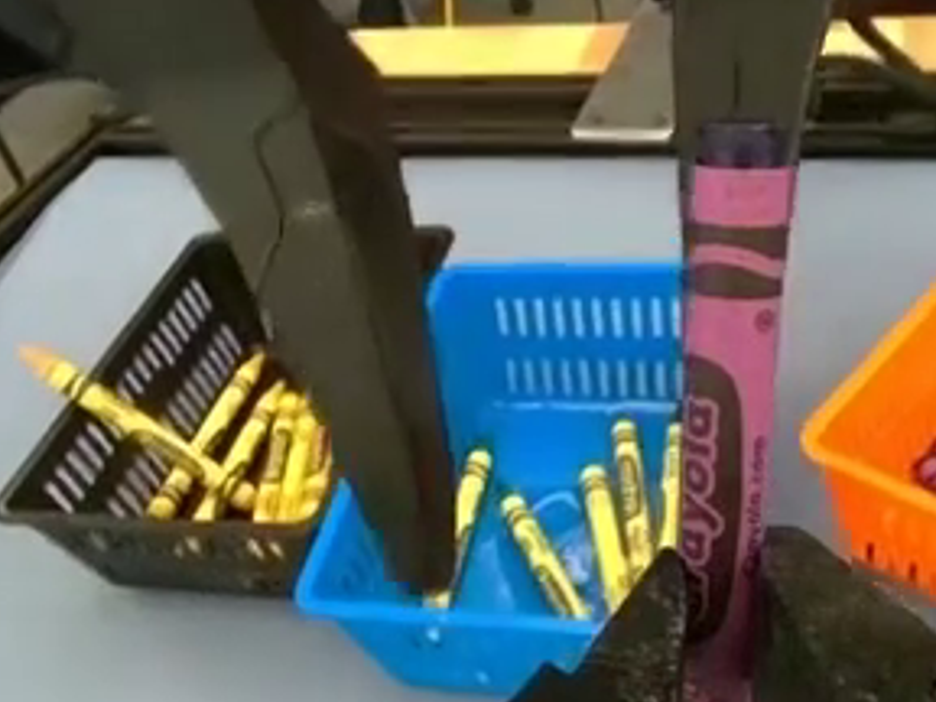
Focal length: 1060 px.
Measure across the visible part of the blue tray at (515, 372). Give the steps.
Physical span ≈ 15.4 cm
Edges: (419, 684), (616, 263)
Span in the image = sqrt((616 - 419)^2 + (684 - 263)^2) = 465 px
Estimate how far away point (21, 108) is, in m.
2.71
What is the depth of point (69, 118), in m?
2.65
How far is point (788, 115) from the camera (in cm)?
10.3
